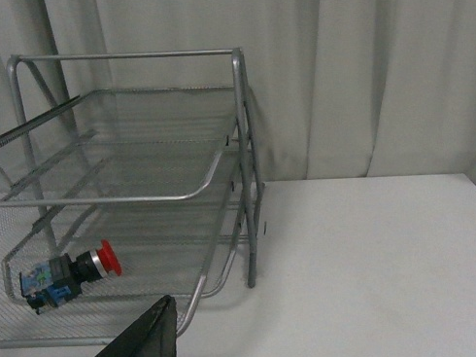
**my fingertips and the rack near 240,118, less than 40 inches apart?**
yes

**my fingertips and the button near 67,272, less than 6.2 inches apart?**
no

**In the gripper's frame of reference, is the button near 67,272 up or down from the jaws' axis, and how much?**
6.0 inches down

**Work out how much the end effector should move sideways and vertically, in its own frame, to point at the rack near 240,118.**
2.7 inches left, 3.0 inches down

